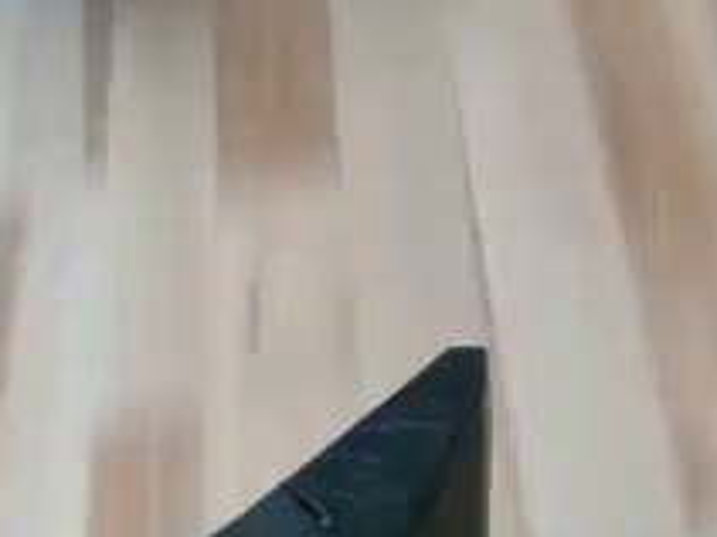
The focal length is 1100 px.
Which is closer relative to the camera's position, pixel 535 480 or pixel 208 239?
pixel 535 480

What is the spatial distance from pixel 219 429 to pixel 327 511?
0.29 m

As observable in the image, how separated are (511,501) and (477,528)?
8.80 inches

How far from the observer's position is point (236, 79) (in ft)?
1.43

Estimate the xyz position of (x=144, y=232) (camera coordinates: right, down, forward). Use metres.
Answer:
(-0.075, -0.013, 0.415)

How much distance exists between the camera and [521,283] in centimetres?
34.6

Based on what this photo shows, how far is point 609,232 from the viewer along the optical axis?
342 mm

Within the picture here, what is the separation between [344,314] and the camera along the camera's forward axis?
0.36m

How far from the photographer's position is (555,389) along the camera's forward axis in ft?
1.06

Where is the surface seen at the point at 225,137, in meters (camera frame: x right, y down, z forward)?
(-0.048, -0.049, 0.424)

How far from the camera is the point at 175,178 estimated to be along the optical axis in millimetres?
423

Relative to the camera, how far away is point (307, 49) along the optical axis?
43.1cm

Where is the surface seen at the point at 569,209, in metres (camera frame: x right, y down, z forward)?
(0.069, -0.019, 0.352)

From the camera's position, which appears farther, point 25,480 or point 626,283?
point 25,480

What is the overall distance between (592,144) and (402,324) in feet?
0.28

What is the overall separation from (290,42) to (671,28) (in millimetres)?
149

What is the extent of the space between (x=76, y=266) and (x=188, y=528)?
0.12 meters

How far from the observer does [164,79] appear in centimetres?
45.0

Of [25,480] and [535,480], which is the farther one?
[25,480]

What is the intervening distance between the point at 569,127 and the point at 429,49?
69 mm

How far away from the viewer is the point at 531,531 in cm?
30.6
